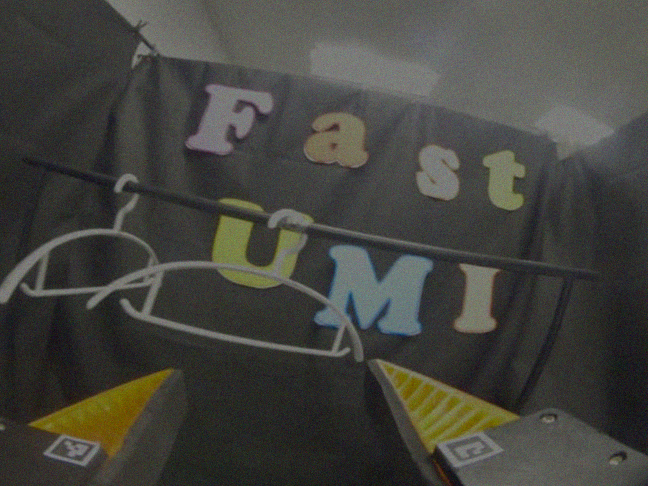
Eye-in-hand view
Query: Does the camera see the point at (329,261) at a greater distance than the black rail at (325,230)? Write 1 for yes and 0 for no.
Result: 1
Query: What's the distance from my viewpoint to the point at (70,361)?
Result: Somewhere near 105 centimeters.
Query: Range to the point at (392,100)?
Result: It's 139 centimeters away.
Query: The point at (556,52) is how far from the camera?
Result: Somewhere near 198 centimeters.
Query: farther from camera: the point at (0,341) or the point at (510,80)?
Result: It's the point at (510,80).
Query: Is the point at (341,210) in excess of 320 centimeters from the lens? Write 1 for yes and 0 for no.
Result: 0
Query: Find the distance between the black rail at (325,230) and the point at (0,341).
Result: It's about 119 centimeters.
